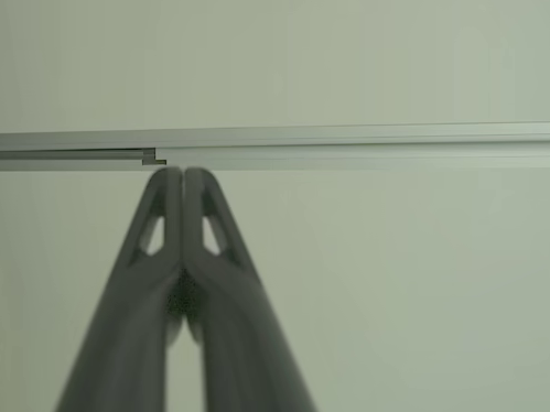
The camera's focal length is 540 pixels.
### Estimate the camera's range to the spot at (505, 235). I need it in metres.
Roughly 0.818 m from the viewpoint.

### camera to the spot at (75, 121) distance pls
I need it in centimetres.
I'd say 67.5 cm.

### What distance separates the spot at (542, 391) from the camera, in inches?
About 38.8 in from the camera.

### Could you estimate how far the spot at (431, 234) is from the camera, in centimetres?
Somewhere near 80.1 cm.

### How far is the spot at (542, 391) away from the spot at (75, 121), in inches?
Just about 34.1 in.

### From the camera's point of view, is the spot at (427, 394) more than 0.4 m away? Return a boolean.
True

